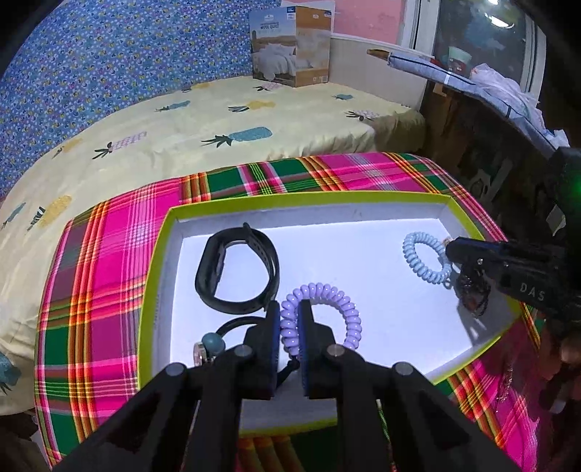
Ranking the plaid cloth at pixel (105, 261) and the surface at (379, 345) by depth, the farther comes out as the plaid cloth at pixel (105, 261).
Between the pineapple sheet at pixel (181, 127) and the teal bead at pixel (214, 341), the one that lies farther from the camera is the pineapple sheet.
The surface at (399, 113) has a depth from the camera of 74.0 centimetres.
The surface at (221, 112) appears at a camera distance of 63.0 centimetres.
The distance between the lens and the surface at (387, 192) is 18.1 centimetres.
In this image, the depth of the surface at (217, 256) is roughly 14.8 centimetres.
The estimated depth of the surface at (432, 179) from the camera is 26.7 centimetres.
